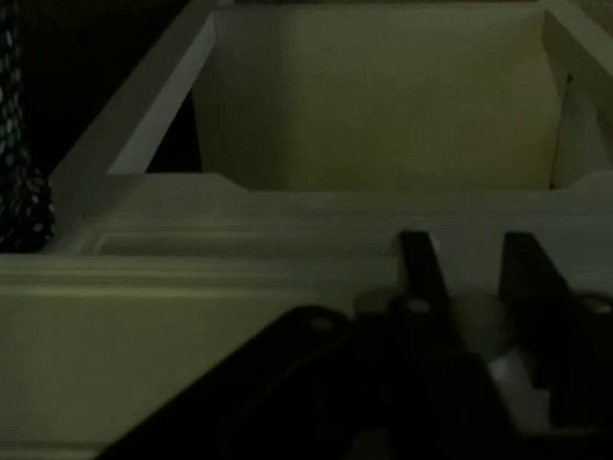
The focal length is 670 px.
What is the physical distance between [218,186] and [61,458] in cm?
19.6

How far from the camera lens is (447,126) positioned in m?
0.646

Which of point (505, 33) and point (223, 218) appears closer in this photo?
point (223, 218)

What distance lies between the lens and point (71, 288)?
0.663 ft

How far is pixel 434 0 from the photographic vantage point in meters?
0.696

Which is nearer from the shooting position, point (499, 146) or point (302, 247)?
point (302, 247)

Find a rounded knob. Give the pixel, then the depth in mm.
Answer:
(482, 323), 157 mm

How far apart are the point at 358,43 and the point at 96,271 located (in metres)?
0.461

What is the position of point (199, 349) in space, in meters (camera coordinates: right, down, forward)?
(-0.028, 0.031, 0.180)

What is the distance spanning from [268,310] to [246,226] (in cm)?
11.2

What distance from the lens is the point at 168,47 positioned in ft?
1.728

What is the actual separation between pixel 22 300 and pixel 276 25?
471mm

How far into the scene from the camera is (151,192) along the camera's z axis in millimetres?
330

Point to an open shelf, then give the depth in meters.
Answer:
(384,97), 0.638 meters

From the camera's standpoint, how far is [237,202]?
318 mm

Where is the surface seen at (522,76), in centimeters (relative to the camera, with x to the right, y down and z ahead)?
(20.2, -14.4, 61.2)

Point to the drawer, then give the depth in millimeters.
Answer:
[98,363], 175 millimeters

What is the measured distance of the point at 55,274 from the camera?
0.208m

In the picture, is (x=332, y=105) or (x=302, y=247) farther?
(x=332, y=105)

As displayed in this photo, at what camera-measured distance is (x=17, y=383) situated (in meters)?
0.169
